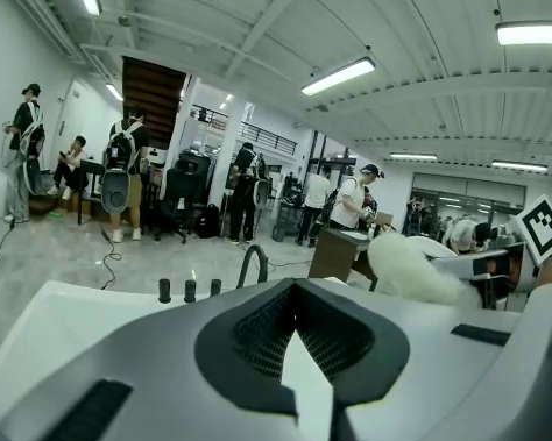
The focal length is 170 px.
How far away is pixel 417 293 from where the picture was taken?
0.546 feet

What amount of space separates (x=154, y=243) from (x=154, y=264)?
51.2 centimetres

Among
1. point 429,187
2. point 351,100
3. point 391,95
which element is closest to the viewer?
point 391,95

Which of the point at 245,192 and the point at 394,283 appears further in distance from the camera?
the point at 245,192

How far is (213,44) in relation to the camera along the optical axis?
68.66 inches

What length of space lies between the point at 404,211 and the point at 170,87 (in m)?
6.69

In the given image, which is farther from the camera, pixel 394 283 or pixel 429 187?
pixel 429 187

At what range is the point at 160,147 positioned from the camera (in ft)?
9.98

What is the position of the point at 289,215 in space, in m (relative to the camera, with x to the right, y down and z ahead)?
(0.276, -0.094, 3.657)

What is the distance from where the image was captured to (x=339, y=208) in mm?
2000

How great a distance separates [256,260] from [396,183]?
4892mm

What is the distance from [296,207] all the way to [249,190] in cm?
121.6

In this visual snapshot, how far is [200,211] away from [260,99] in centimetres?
236.1

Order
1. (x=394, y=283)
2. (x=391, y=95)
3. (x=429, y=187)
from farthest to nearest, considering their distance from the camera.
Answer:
(x=429, y=187)
(x=391, y=95)
(x=394, y=283)

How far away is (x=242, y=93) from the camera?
268.8 cm

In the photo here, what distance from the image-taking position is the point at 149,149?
9.579ft

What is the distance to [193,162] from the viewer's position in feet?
6.97

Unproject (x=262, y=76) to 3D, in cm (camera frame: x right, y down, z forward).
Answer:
(-28.0, -243.5, 241.5)

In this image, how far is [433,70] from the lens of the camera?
44.98 inches

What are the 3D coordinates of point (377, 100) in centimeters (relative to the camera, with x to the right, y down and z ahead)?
(153.5, -179.9, 203.6)

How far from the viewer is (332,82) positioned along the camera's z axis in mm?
1737

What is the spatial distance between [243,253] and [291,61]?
2.87m

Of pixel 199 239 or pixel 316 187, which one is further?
pixel 316 187
